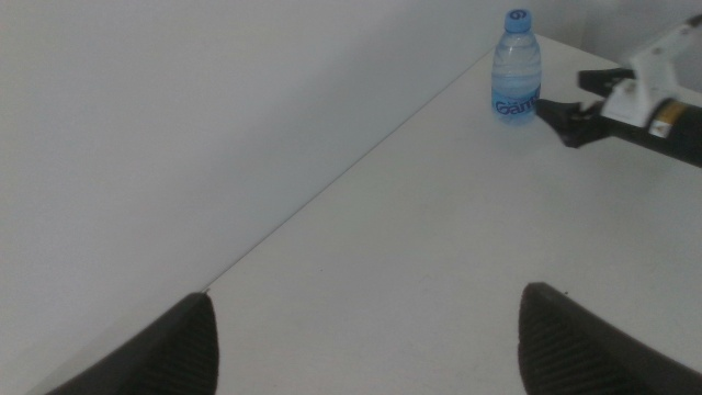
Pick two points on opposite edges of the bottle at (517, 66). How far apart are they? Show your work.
Real span ≈ 6.2 cm
Edge pixels: (493, 66), (540, 66)
Span in pixels = 540 - 493 = 47 px
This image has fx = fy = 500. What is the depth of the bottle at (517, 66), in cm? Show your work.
Distance = focal length × real span / span in pixels = 500 × 6.2 / 47 = 66.0 cm
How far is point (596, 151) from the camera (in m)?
0.659
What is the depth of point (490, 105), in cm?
76.9
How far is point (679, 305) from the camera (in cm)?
51.5
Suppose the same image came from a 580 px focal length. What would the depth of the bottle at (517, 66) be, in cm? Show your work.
Distance = focal length × real span / span in pixels = 580 × 6.2 / 47 = 76.5 cm
